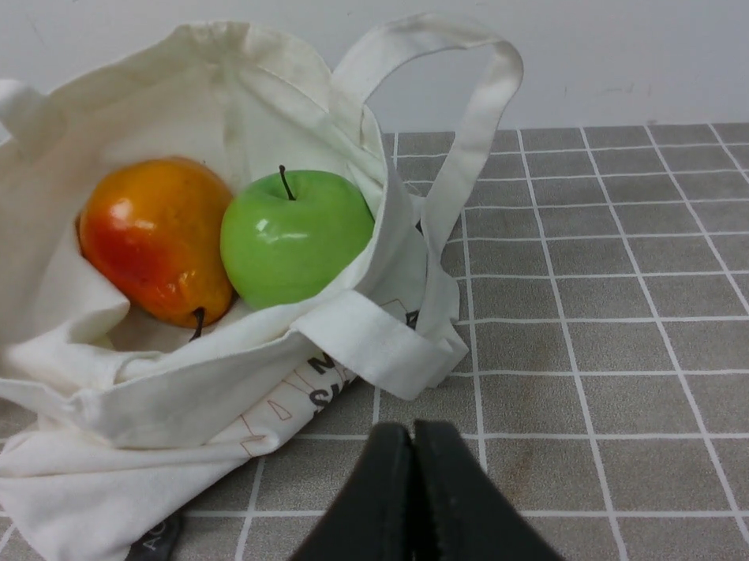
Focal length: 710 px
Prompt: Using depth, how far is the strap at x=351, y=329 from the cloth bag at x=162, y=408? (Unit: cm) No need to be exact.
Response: Straight line: 8 centimetres.

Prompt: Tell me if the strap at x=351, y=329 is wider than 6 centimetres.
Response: no

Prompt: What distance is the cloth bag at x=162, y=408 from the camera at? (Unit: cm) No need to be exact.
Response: Its depth is about 28 centimetres.

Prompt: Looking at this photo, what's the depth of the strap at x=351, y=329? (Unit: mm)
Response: The strap at x=351, y=329 sits about 262 millimetres away.

